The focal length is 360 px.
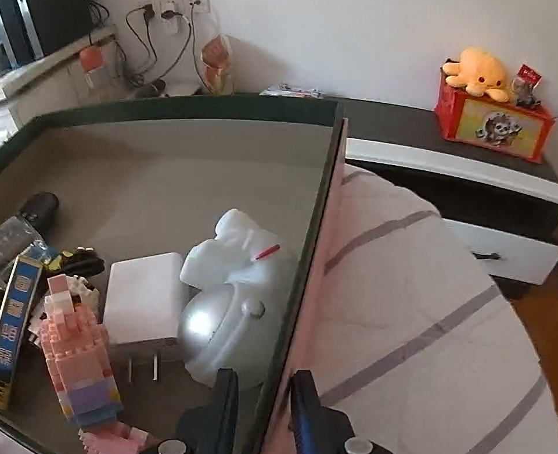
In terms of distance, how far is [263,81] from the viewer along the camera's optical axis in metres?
1.140

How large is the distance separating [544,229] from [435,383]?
975mm

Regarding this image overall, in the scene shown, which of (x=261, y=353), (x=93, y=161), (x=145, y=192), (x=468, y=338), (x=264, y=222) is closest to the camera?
(x=261, y=353)

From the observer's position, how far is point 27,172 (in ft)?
0.877

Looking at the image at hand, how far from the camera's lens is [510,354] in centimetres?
14.5

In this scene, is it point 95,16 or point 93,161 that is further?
point 95,16

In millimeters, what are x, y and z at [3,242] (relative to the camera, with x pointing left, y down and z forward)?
(165, 1, 169)

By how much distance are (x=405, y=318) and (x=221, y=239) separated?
0.096m

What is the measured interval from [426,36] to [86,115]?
1.012 m

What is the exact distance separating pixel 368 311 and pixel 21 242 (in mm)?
202

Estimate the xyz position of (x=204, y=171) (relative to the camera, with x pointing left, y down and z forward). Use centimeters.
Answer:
(5.5, -4.2, 26.0)

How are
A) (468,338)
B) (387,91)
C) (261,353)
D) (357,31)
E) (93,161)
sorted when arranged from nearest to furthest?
(261,353) < (468,338) < (93,161) < (357,31) < (387,91)

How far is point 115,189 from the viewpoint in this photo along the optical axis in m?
0.254

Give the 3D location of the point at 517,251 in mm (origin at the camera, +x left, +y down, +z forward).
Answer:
(-690, 38, 870)

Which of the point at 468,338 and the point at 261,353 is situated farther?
the point at 468,338

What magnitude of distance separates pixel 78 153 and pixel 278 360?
284mm

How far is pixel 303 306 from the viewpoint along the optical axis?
0.393 feet

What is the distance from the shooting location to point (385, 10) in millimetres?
894

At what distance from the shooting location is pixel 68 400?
0.099m

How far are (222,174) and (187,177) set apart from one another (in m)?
0.026

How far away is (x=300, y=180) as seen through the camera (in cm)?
24.6

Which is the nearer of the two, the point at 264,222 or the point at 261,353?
the point at 261,353

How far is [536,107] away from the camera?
82.0 cm
